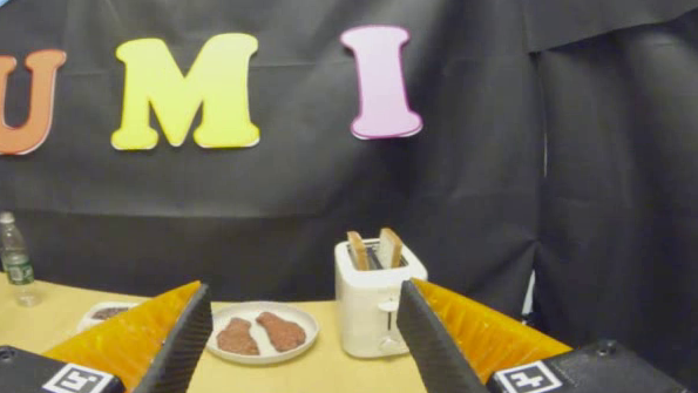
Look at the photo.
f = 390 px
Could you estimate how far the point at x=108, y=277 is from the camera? 77.4 centimetres
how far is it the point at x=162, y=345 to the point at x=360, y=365 48.7 centimetres
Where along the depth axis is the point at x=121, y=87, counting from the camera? 74.0 centimetres
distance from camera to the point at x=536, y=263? 95.7 centimetres
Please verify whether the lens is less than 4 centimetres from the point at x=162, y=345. no
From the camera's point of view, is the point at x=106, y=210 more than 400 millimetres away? yes
